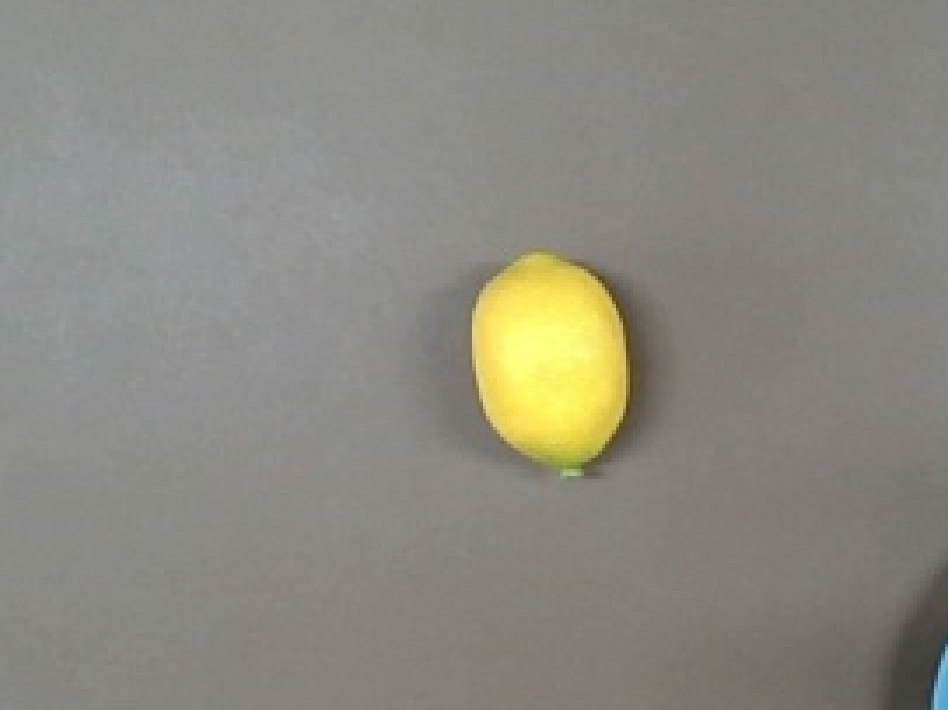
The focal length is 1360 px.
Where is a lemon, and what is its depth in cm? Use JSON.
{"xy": [550, 361], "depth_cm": 54.1}
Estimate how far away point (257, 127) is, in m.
0.593
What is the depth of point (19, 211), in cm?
60.1
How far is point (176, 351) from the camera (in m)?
0.604
